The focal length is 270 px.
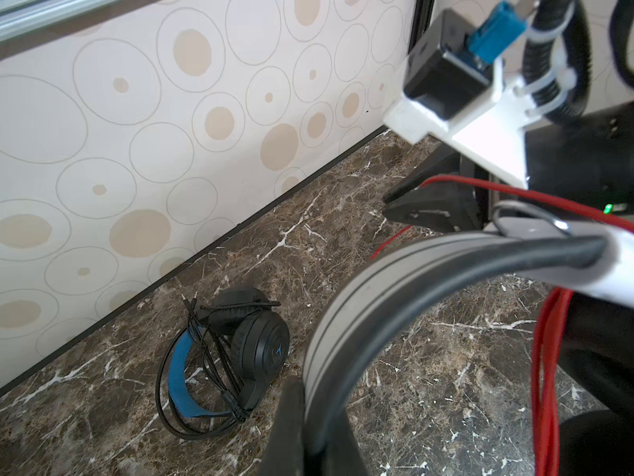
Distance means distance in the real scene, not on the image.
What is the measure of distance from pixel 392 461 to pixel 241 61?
62.0 centimetres

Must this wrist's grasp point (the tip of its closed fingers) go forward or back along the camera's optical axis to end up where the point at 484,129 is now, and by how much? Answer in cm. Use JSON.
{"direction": "forward", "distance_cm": 5.4}

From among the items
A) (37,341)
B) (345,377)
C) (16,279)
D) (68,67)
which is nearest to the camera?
(345,377)

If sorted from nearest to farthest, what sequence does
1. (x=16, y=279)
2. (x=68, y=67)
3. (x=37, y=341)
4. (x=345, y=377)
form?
(x=345, y=377) < (x=68, y=67) < (x=16, y=279) < (x=37, y=341)

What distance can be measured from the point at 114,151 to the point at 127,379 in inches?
14.14

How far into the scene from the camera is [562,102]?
13.6 cm

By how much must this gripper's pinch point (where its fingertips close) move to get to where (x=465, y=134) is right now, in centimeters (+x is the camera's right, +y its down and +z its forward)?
(8.2, -10.2, 4.8)

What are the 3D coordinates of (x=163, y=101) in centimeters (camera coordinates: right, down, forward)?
(-24.1, -19.9, 40.9)

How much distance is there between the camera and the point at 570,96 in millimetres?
139

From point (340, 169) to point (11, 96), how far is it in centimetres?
57.4

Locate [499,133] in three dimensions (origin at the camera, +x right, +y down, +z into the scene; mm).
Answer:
(102, -55, 152)

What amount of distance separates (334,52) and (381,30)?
0.468 feet

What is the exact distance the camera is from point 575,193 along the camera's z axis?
0.480 ft

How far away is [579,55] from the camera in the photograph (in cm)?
13.5

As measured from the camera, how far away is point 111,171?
0.42 m

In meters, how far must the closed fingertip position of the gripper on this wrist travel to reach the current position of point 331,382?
0.03

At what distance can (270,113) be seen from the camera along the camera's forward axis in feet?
1.80

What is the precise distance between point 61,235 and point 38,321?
17.6 centimetres

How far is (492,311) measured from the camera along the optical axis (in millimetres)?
465

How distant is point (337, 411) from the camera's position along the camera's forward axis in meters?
0.07

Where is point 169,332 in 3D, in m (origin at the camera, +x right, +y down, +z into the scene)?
(-0.278, 0.166, 0.493)

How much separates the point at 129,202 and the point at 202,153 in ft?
0.49

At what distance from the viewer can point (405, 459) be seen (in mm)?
368

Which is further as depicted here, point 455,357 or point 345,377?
point 455,357

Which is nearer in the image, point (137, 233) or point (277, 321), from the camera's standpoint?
point (277, 321)

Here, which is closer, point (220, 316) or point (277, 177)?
point (220, 316)

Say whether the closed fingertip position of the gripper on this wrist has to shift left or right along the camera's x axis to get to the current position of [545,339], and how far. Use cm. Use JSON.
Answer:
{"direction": "right", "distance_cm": 10.8}
